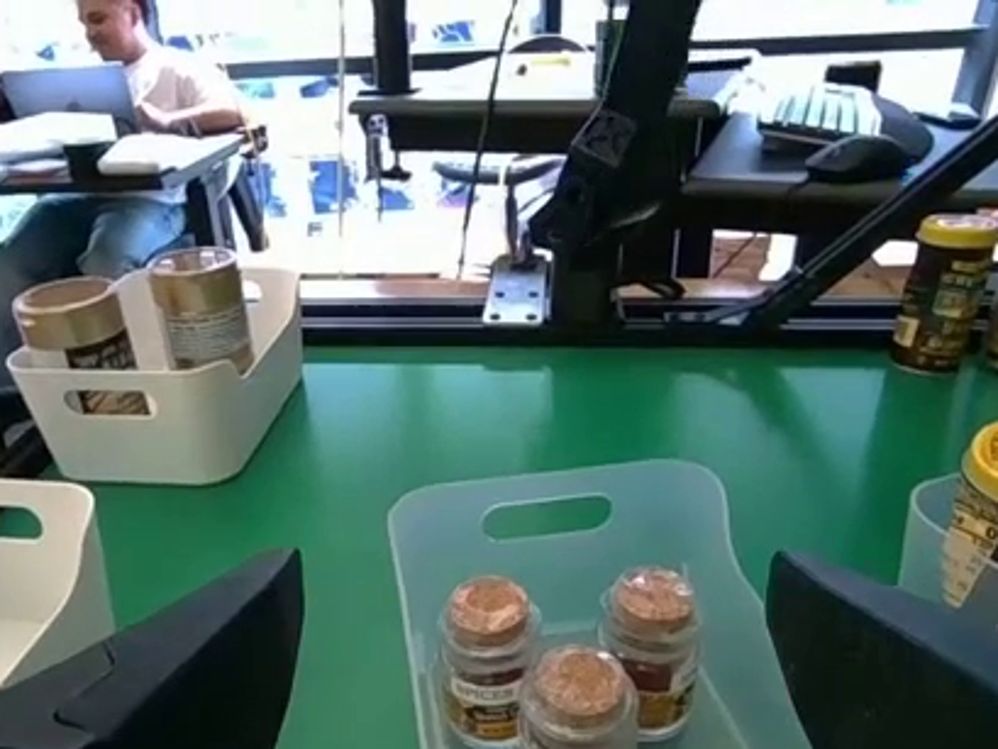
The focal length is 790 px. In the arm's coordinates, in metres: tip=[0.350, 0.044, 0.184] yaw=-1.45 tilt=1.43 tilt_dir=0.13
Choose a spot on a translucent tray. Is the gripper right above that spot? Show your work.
Translucent tray: at (679, 523)
Spot straight below the gripper: below the image
Error right in the image ≈ 0.082 m
Error up in the image ≈ 0.188 m
Image right, in the arm's axes = (cos(yaw), sin(yaw)) = (cos(-1.45), sin(-1.45)) = (0.121, -0.993)
Image up, in the arm's axes = (-sin(yaw), cos(yaw)) = (0.993, 0.121)
Move = error right · image right + error up · image up = 0.082 · (0.121, -0.993) + 0.188 · (0.993, 0.121) = (0.197, -0.059) m
Goal = tip + move = (0.350, 0.044) + (0.197, -0.059) = (0.547, -0.015) m
Distance to move = √(0.197² + (-0.059)²) = 0.206 m
Lined up (within 0.02 m)? 0.206 ≥ 0.02, so no
